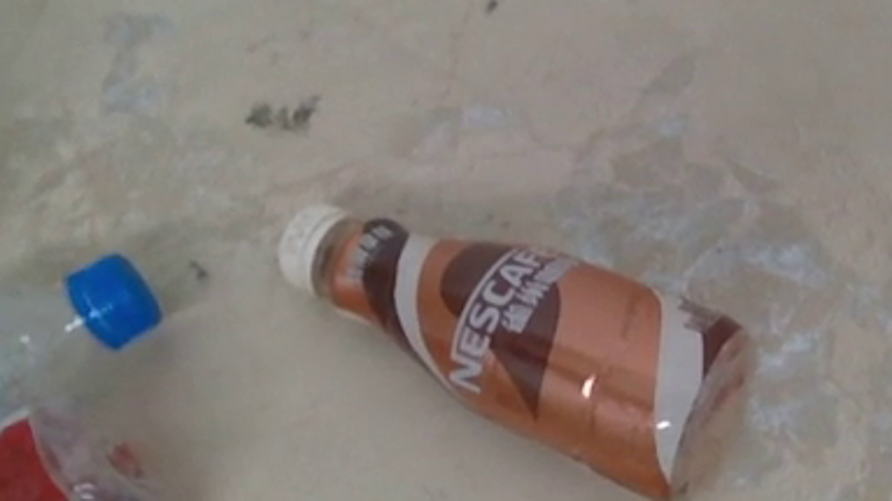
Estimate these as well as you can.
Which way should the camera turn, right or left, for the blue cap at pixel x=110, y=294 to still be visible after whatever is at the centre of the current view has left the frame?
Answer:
Left.
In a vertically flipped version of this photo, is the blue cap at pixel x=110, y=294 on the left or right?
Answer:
Left.
